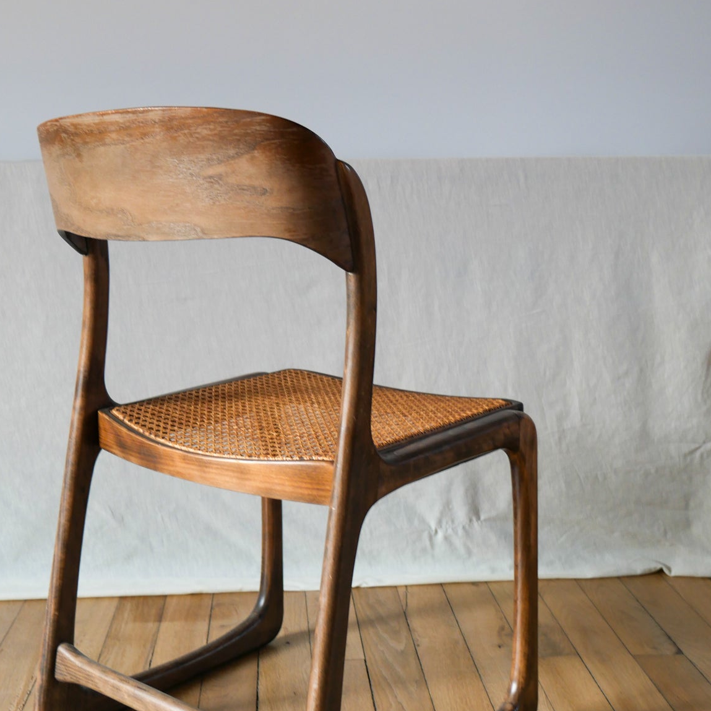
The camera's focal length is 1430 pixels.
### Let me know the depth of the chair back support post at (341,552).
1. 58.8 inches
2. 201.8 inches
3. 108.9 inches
1. 58.8 inches

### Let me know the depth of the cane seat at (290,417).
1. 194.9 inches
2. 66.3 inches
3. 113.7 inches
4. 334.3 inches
2. 66.3 inches

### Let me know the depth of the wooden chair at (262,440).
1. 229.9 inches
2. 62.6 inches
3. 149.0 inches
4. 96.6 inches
2. 62.6 inches

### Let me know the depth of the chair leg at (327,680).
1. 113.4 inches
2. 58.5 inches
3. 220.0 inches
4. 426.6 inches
2. 58.5 inches

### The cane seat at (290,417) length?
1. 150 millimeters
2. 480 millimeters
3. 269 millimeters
2. 480 millimeters

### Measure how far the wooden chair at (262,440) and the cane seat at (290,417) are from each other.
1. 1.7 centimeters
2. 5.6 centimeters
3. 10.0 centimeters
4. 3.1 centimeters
3. 10.0 centimeters

